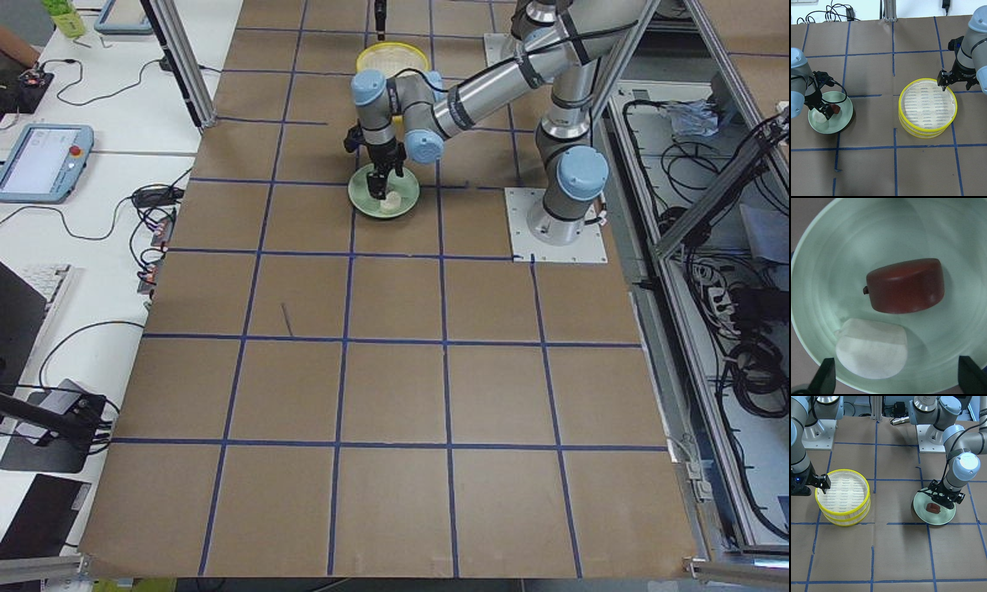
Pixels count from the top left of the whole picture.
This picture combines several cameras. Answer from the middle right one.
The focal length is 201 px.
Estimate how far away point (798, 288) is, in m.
0.170
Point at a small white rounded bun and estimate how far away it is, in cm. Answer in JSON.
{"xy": [872, 348], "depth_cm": 16.9}
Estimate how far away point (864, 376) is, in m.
0.175
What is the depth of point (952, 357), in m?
0.211
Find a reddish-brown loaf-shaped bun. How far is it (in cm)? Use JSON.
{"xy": [906, 285], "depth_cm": 14.5}
